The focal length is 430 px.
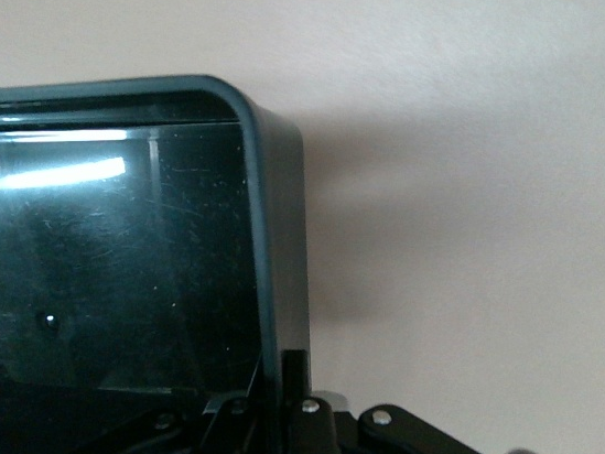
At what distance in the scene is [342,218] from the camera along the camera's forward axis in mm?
259

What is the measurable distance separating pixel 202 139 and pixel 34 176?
93 mm

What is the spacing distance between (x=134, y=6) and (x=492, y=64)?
203 mm

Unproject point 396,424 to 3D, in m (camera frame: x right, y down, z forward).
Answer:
(0.023, 0.050, 0.107)

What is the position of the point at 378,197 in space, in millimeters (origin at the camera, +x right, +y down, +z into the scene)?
(45, -17, 252)

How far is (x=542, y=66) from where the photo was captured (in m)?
0.218

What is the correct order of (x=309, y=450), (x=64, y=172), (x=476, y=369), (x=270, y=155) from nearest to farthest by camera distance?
(x=309, y=450)
(x=270, y=155)
(x=64, y=172)
(x=476, y=369)

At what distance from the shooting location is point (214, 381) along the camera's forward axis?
240 mm

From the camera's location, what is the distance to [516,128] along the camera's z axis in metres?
0.228

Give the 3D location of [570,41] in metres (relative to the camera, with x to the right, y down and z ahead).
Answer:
(0.138, -0.096, 0.212)

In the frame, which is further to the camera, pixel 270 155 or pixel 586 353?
pixel 586 353

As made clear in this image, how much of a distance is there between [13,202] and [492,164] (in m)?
0.259

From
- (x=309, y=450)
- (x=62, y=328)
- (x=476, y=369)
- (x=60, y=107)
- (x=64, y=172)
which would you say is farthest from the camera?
(x=476, y=369)

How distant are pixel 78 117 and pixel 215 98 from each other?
0.301 feet

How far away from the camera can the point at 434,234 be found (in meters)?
0.252

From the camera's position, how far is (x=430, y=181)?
24.4 cm

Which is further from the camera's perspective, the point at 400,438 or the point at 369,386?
the point at 369,386

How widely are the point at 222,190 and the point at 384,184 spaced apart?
0.096 meters

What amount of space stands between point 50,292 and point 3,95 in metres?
0.150

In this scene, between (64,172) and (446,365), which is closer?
(64,172)

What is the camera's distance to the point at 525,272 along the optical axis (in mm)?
250

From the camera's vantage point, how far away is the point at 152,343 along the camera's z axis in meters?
0.237

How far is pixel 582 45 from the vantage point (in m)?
0.212
